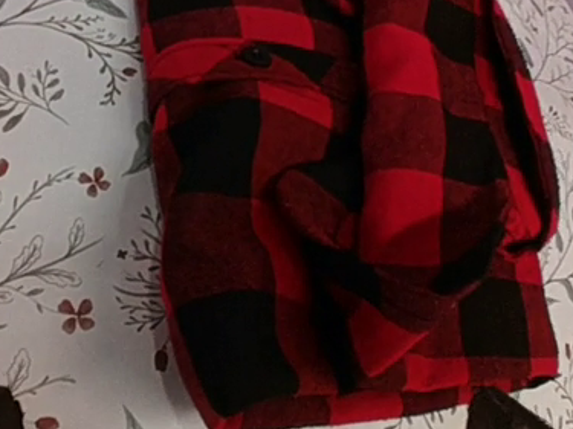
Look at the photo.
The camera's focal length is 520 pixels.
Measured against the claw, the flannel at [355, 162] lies right.
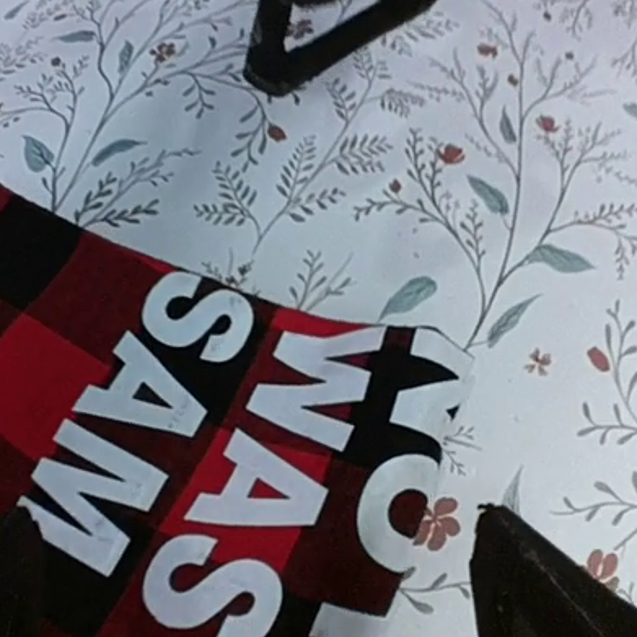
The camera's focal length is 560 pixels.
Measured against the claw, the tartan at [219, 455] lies left.
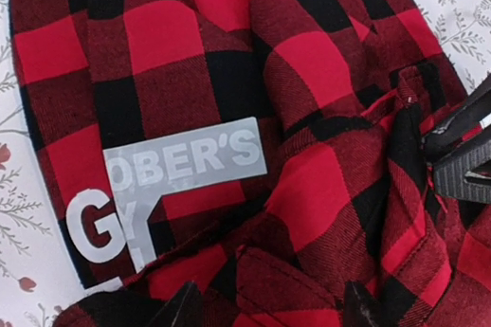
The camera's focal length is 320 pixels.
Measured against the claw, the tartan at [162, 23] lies left.
